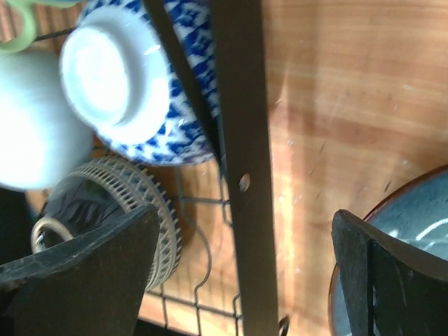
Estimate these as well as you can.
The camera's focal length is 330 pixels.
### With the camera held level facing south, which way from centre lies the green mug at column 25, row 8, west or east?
East.

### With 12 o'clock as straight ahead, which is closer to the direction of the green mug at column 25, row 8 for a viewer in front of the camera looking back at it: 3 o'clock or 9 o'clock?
3 o'clock.

